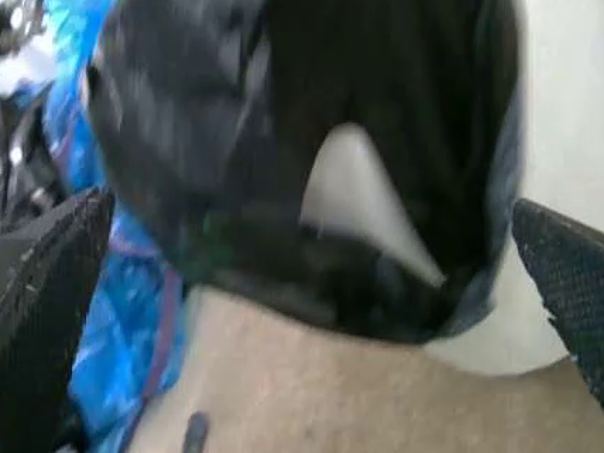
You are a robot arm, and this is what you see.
<question>From the viewpoint of this shot, is the spot at pixel (102, 417) under 40 inches away?</question>
<answer>Yes.</answer>
<question>I'm wondering how far the spot at pixel (45, 397) is from the spot at pixel (155, 328). In inches, please. Digits only.</question>
<answer>28.2</answer>
<question>Compute the depth of the spot at pixel (37, 356) in camera coordinates. In inches, please. Digits only.</question>
<answer>3.1</answer>
<question>Is the spot at pixel (35, 424) nearer to the camera than the spot at pixel (155, 328), or the other way round?</question>
<answer>spot at pixel (35, 424)</answer>
<question>Tell me the distance from the viewpoint to the spot at pixel (177, 364). In inches, please. Digits only.</question>
<answer>29.7</answer>
<question>Please tell me the depth of the spot at pixel (45, 397) as seen from the camera. In inches, please. Digits only.</question>
<answer>3.2</answer>
